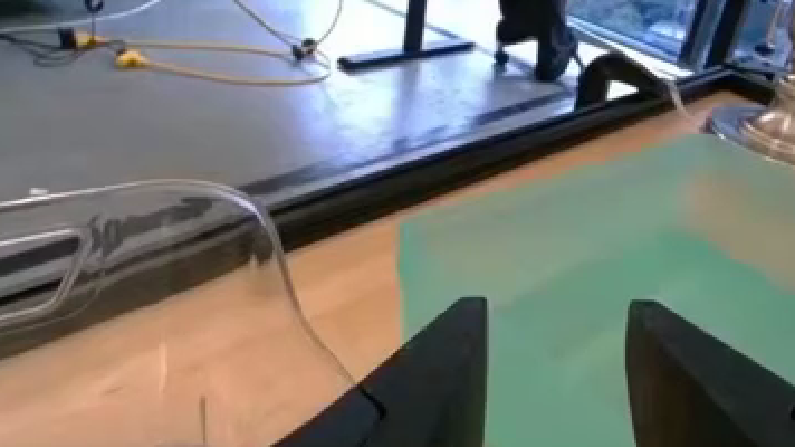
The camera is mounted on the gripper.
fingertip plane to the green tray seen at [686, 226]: 35.8 centimetres
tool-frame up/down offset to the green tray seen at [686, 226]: 12.6 centimetres down
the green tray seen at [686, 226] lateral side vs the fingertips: Right
